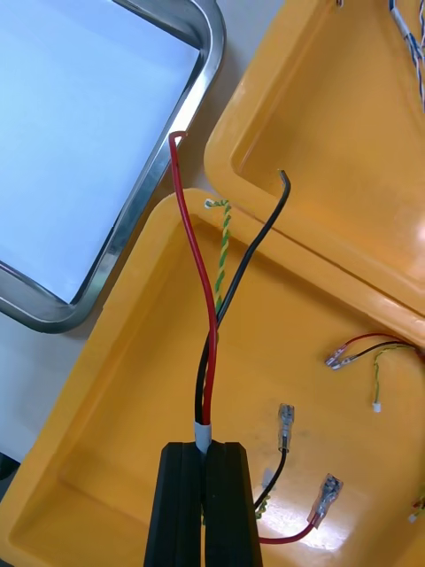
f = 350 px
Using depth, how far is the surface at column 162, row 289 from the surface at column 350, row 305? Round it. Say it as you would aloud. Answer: fourteen centimetres
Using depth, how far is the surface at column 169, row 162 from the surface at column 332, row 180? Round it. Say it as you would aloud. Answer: twelve centimetres
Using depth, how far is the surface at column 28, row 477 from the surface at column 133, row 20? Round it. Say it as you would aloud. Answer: thirty-three centimetres
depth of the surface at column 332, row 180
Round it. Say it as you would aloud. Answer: twenty-five centimetres
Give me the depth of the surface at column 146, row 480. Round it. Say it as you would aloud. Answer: thirty-one centimetres
